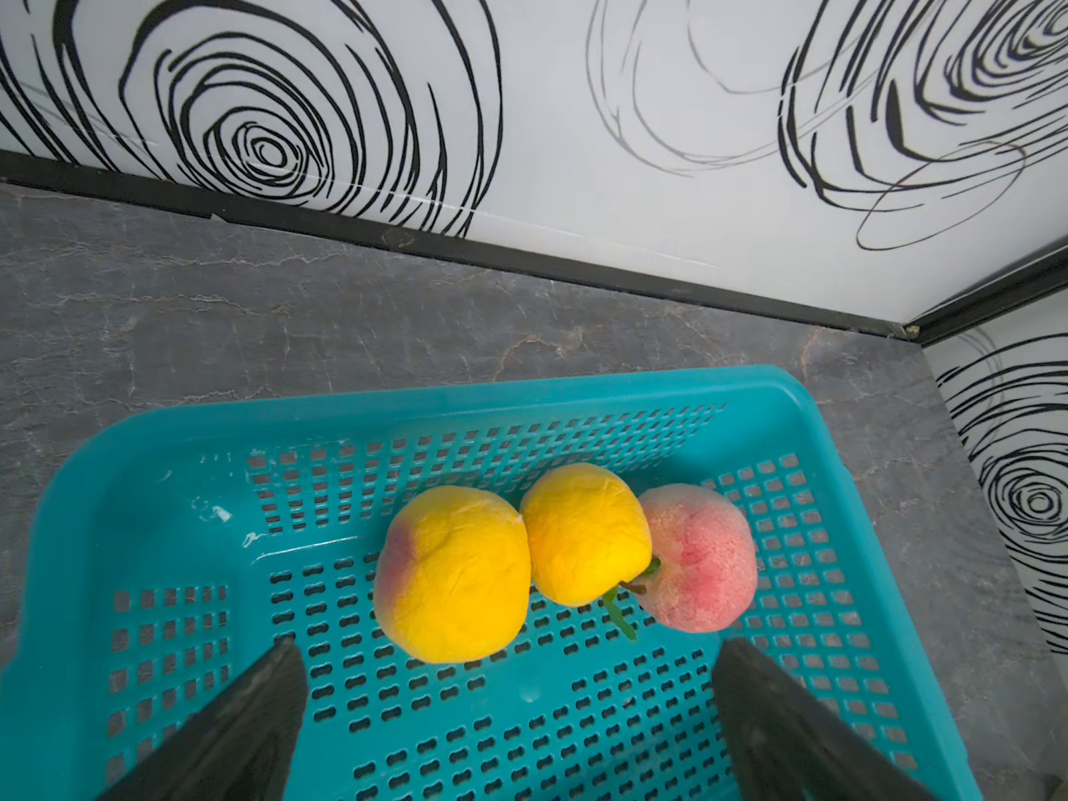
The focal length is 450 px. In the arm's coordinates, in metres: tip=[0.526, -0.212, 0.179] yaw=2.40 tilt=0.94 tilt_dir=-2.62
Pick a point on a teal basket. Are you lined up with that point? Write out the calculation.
Teal basket: pixel (211, 521)
Going straight down, the gripper lands at: (407, 637)
Error right in the picture ≈ -0.083 m
Error up in the picture ≈ 0.042 m
Picture right, in the arm's axes = (cos(yaw), sin(yaw)) = (cos(2.40), sin(2.40)) = (-0.737, 0.675)
Picture up, in the arm's axes = (-sin(yaw), cos(yaw)) = (-0.675, -0.737)
Move = error right × picture right + error up × picture up = -0.083 × (-0.737, 0.675) + 0.042 × (-0.675, -0.737) = (0.033, -0.087) m
New position = tip + move = (0.526, -0.212) + (0.033, -0.087) = (0.559, -0.299) m
Length of the move = √(0.033² + (-0.087)²) = 0.093 m
Lined up (within 0.02 m)? 0.093 ≥ 0.02, so no
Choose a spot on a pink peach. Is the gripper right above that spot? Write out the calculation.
Pink peach: pixel (701, 588)
Going straight down, the gripper lands at: (407, 637)
Error right in the picture ≈ 0.152 m
Error up in the picture ≈ 0.020 m
Picture right, in the arm's axes = (cos(yaw), sin(yaw)) = (cos(2.40), sin(2.40)) = (-0.737, 0.675)
Picture up, in the arm's axes = (-sin(yaw), cos(yaw)) = (-0.675, -0.737)
Move = error right × picture right + error up × picture up = 0.152 × (-0.737, 0.675) + 0.020 × (-0.675, -0.737) = (-0.126, 0.088) m
New position = tip + move = (0.526, -0.212) + (-0.126, 0.088) = (0.400, -0.124) m
Length of the move = √((-0.126)² + 0.088²) = 0.154 m
Lined up (within 0.02 m)? 0.154 ≥ 0.02, so no
